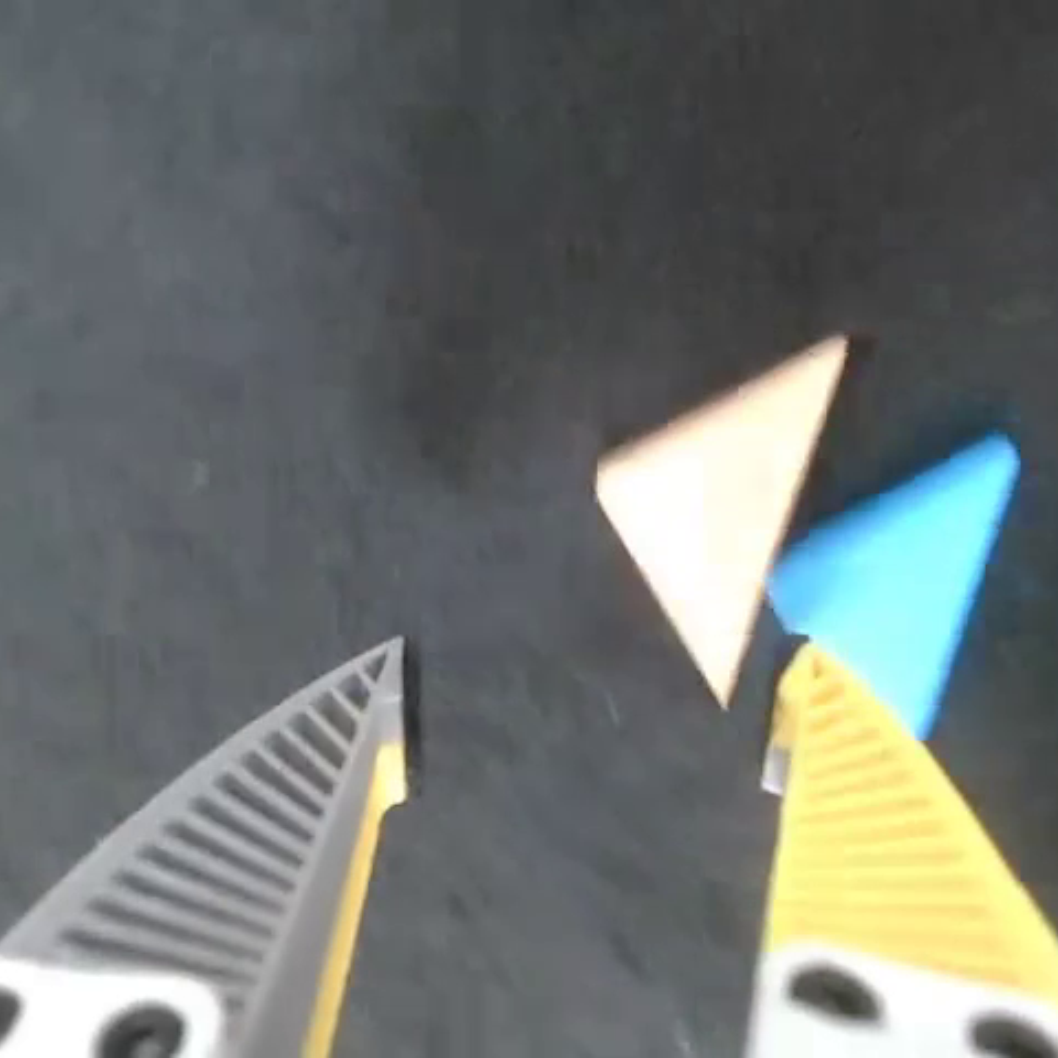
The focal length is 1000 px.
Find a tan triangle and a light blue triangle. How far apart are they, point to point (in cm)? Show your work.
Tan triangle: pixel (721, 499), depth ≈ 13.4 cm
Light blue triangle: pixel (900, 567), depth ≈ 13.0 cm
Offset across the image ≈ 2.4 cm
Depth offset = 13.4 − 13.0 = 0.4 cm
Straight-line distance = √(offset across the image² + depth offset²) = √(2.4² + 0.4²) = 2.4 cm
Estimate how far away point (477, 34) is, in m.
0.124
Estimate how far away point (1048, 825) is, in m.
0.140
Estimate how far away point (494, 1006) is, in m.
0.167
